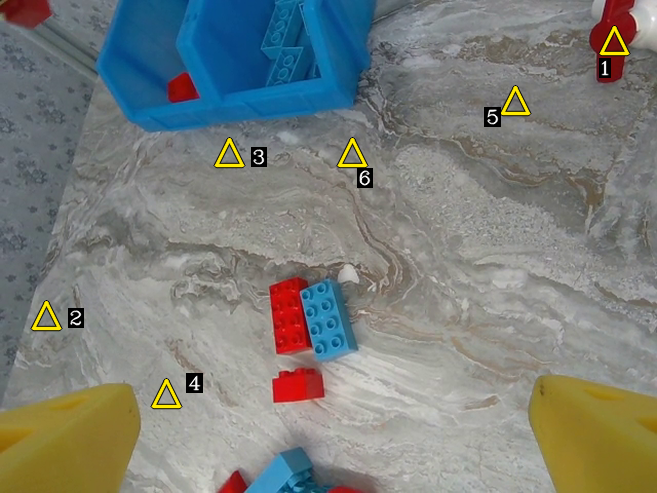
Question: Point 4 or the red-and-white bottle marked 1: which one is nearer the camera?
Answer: red-and-white bottle marked 1

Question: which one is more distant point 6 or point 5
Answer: point 6

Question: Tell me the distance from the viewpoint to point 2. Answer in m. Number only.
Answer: 0.569

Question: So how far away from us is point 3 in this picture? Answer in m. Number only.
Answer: 0.483

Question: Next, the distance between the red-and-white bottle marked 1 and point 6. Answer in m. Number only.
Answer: 0.219

